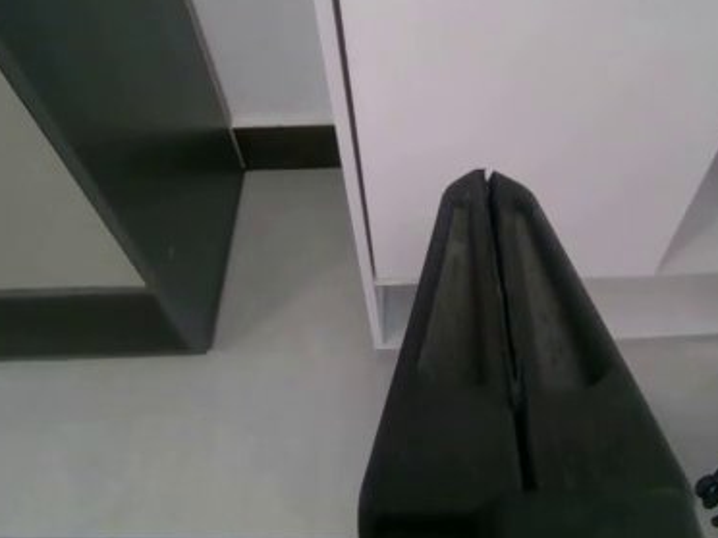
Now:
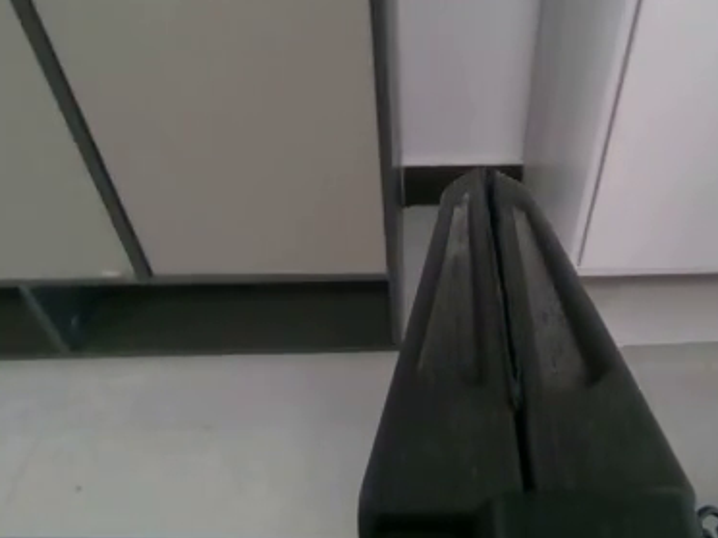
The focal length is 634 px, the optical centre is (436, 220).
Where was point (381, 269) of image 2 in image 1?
[130, 281]
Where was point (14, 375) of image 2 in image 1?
out of view
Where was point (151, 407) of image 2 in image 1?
out of view
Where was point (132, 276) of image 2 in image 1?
out of view
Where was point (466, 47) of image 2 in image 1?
out of view
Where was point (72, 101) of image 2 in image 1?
out of view
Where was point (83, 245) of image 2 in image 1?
out of view
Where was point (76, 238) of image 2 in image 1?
out of view
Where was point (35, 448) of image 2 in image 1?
out of view
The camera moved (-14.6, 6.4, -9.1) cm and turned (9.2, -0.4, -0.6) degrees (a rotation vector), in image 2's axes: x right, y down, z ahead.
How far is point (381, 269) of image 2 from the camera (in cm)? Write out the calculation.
Same point in image 1: (130, 281)
Lens distortion: small
Corrected for the turn = (130, 281) rotated by (-9.2, 0.4, 0.6) degrees = (126, 383)
Disparity in x = 126 - 381 = -255 px
Pixels from centre = 126 - 436 = -310 px
Depth = (focal length × move right - pixels from centre × move ahead) / disparity = (634 × (-14.6) - (-310) × (-9.1)) / (-255) = (-9256.4 - 2821) / (-255) = -12077.4 / (-255) = 47.4 cm
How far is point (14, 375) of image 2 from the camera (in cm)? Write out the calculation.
Same point in image 1: out of view, so can't triangulate
Depth by eye ≈ 54.8 cm
